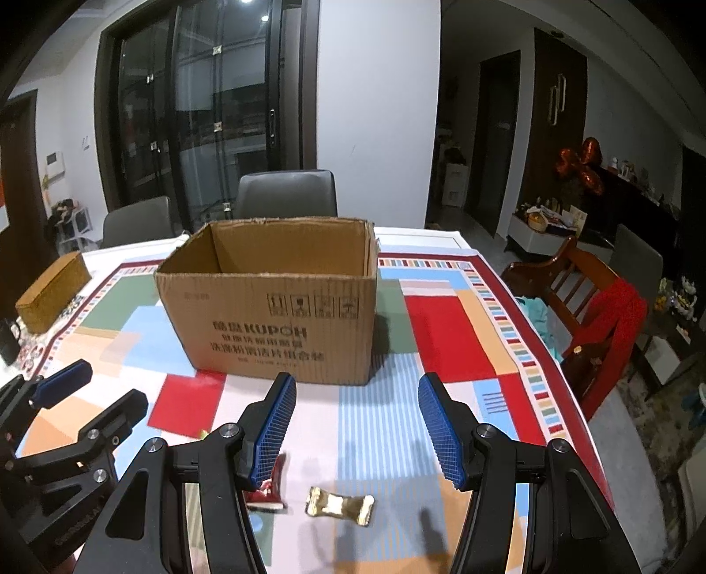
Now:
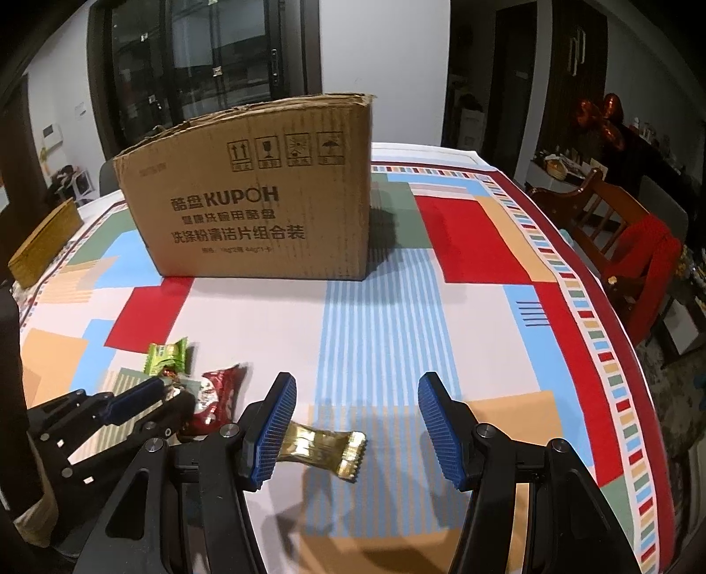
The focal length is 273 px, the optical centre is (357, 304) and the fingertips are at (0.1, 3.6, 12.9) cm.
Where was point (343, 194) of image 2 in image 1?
[356, 337]
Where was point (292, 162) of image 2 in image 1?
[319, 314]
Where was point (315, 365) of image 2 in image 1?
[335, 452]
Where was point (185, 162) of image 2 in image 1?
[227, 298]
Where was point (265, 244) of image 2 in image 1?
[292, 362]
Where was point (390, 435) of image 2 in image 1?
[393, 496]
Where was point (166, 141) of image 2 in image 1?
[210, 279]
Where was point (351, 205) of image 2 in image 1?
[360, 344]
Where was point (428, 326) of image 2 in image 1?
[414, 421]
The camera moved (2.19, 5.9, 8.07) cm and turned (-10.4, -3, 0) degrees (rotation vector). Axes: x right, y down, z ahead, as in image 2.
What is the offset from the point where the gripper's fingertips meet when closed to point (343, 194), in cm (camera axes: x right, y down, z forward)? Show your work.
In image 1: (356, 337)
Lens distortion: too large to triangulate
Estimated depth ≈ 17.6 cm
Right of the camera ≈ -0.9 cm
Down from the camera ≈ -7.5 cm
Offset = (right, down, depth) - fingertips = (-0.9, -7.5, 17.6) - (0.1, 3.6, 12.9) = (-1.0, -11.1, 4.7) cm
Between the fingers? no
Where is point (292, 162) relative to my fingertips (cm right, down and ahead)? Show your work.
In image 1: (319, 314)
Lens distortion: too large to triangulate
Estimated depth ≈ 15.9 cm
Right of the camera ≈ -4.3 cm
Down from the camera ≈ -9.4 cm
Offset = (right, down, depth) - fingertips = (-4.3, -9.4, 15.9) - (0.1, 3.6, 12.9) = (-4.4, -13.0, 3.0) cm
Between the fingers? no
